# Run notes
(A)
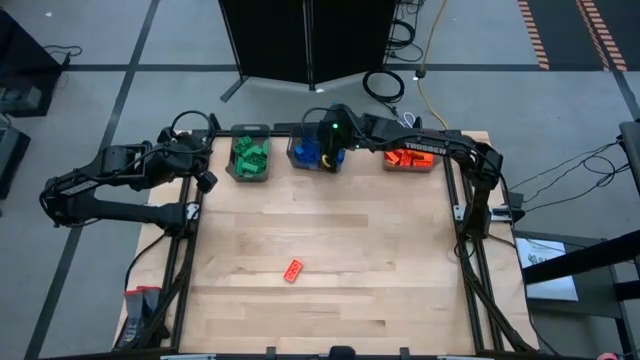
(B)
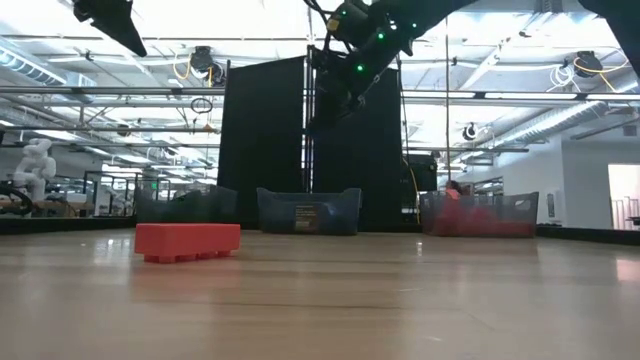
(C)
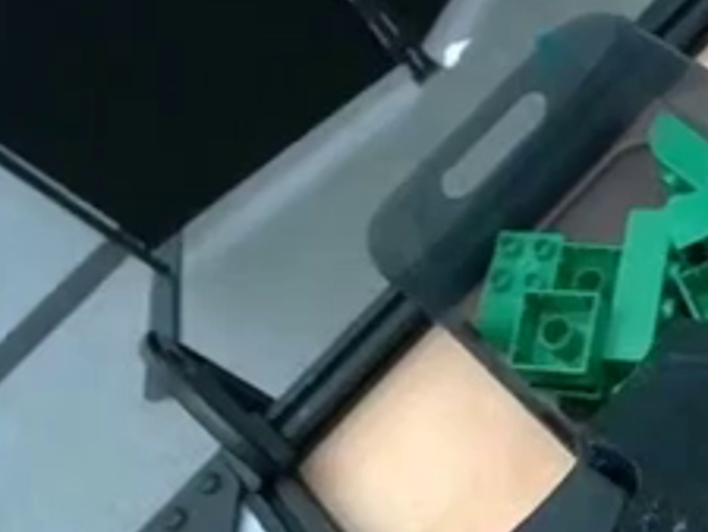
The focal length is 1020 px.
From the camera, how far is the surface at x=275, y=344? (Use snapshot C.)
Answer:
160.7 centimeters
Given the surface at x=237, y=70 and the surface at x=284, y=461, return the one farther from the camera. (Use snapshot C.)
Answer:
the surface at x=237, y=70
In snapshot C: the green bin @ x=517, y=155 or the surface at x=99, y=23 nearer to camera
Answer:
the green bin @ x=517, y=155
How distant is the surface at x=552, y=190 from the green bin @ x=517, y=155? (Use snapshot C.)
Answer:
3.1 centimeters
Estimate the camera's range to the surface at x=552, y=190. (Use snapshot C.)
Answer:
45.0 centimeters
